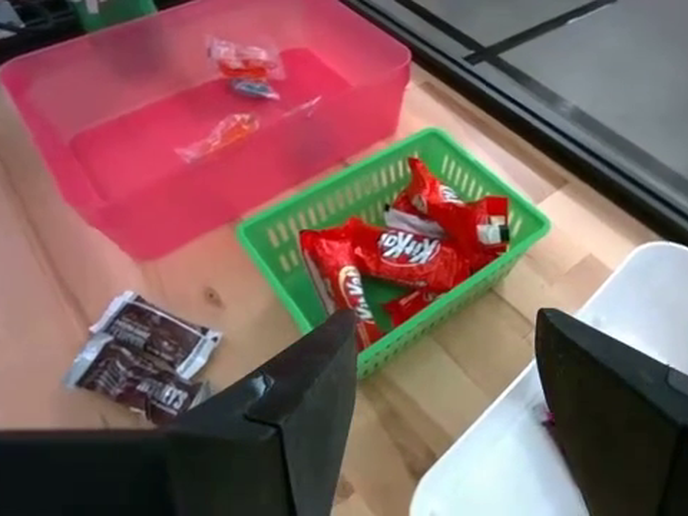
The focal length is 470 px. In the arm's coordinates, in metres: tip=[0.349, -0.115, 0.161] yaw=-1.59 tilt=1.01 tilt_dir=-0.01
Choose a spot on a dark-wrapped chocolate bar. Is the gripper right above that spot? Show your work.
Dark-wrapped chocolate bar: pixel (112, 371)
Spot straight below the gripper: (445, 442)
Offset right in the image ≈ -0.184 m
Offset up in the image ≈ 0.052 m
Image right, in the arm's axes = (cos(yaw), sin(yaw)) = (cos(-1.59), sin(-1.59)) = (-0.019, -1.000)
Image up, in the arm's axes = (-sin(yaw), cos(yaw)) = (1.000, -0.019)
Move = offset right · image right + offset up · image up = -0.184 · (-0.019, -1.000) + 0.052 · (1.000, -0.019) = (0.055, 0.183) m
Goal = tip + move = (0.349, -0.115) + (0.055, 0.183) = (0.404, 0.068) m
Length of the move = √(0.055² + 0.183²) = 0.191 m
Lined up (within 0.02 m)? 0.191 ≥ 0.02, so no
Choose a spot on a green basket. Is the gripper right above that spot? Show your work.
Green basket: pixel (354, 192)
Spot straight below the gripper: (445, 442)
Offset right in the image ≈ -0.053 m
Offset up in the image ≈ 0.166 m
Image right, in the arm's axes = (cos(yaw), sin(yaw)) = (cos(-1.59), sin(-1.59)) = (-0.019, -1.000)
Image up, in the arm's axes = (-sin(yaw), cos(yaw)) = (1.000, -0.019)
Move = offset right · image right + offset up · image up = -0.053 · (-0.019, -1.000) + 0.166 · (1.000, -0.019) = (0.167, 0.050) m
Goal = tip + move = (0.349, -0.115) + (0.167, 0.050) = (0.516, -0.065) m
Length of the move = √(0.167² + 0.050²) = 0.174 m
Lined up (within 0.02 m)? 0.174 ≥ 0.02, so no
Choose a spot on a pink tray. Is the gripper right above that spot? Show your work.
Pink tray: pixel (119, 93)
Spot straight below the gripper: (445, 442)
Offset right in the image ≈ -0.269 m
Offset up in the image ≈ 0.298 m
Image right, in the arm's axes = (cos(yaw), sin(yaw)) = (cos(-1.59), sin(-1.59)) = (-0.019, -1.000)
Image up, in the arm's axes = (-sin(yaw), cos(yaw)) = (1.000, -0.019)
Move = offset right · image right + offset up · image up = -0.269 · (-0.019, -1.000) + 0.298 · (1.000, -0.019) = (0.303, 0.263) m
Goal = tip + move = (0.349, -0.115) + (0.303, 0.263) = (0.652, 0.148) m
Length of the move = √(0.303² + 0.263²) = 0.401 m
Lined up (within 0.02 m)? 0.401 ≥ 0.02, so no
